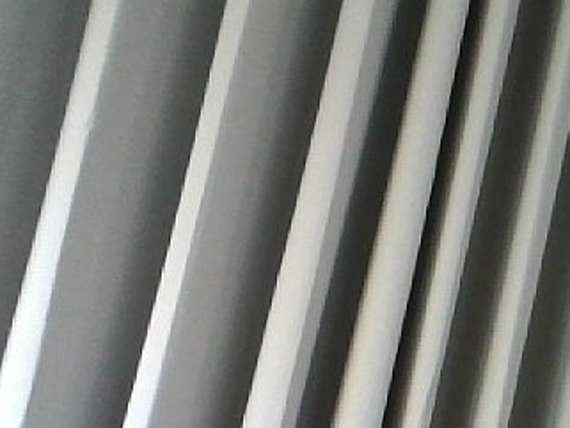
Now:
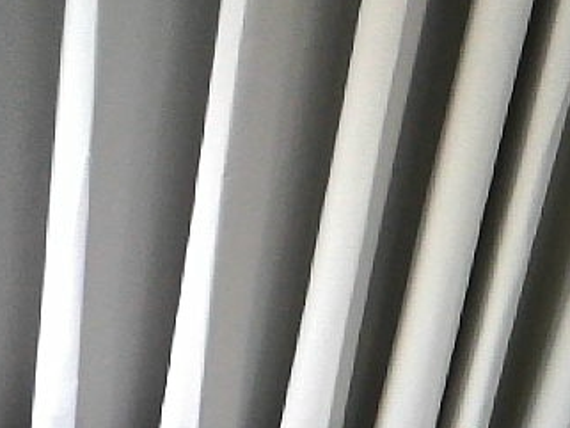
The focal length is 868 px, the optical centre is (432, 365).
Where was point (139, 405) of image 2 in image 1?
out of view
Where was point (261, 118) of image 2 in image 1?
[188, 388]
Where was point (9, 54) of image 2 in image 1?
out of view
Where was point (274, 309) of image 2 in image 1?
out of view
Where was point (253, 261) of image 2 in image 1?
out of view
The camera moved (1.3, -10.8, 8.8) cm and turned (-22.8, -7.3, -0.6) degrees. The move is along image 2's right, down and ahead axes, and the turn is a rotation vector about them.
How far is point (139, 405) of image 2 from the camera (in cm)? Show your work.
Same point in image 1: out of view, so can't triangulate
Depth ≈ 82.7 cm
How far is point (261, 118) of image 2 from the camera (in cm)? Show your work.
Same point in image 1: (188, 388)
Lens distortion: small
Corrected for the turn = (188, 388) rotated by (22.8, 7.3, 0.6) degrees = (294, 29)
Parallax in y = 29 - 118 = -89 px
Pixels from centre = 29 - 365 = -336 px
Depth = (focal length · move down - pixels from centre · move ahead) / parallax = (868 · (-10.8) - (-336) · 8.8) / (-89) = (-9374.4 - (-2956.8)) / (-89) = -6417.6 / (-89) = 72.1 cm
